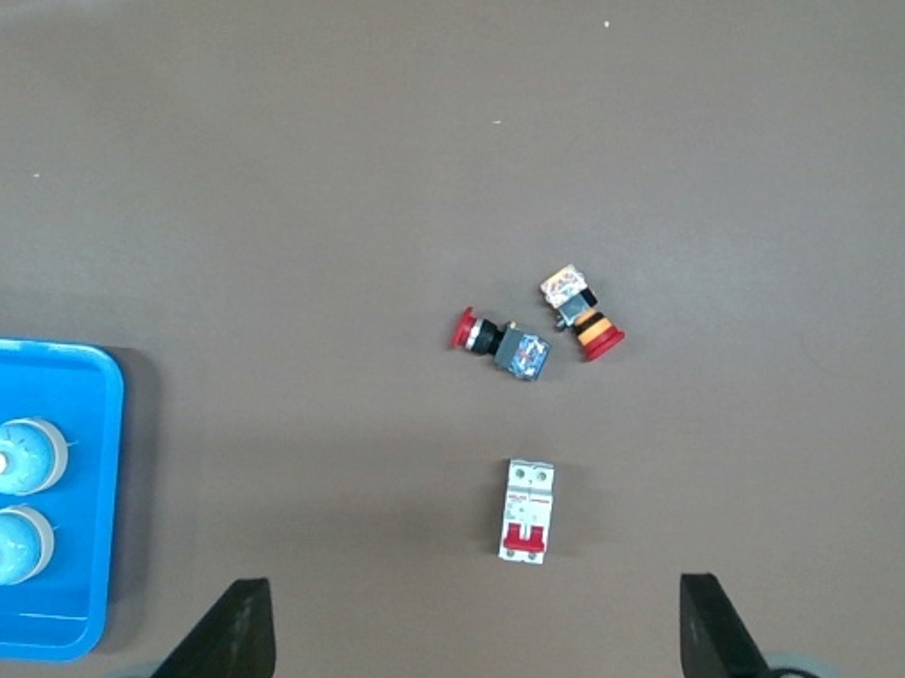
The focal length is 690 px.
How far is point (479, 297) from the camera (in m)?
0.593
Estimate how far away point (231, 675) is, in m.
0.127
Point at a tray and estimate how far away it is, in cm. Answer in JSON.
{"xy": [47, 618], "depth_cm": 59.0}
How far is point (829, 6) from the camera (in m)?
0.594
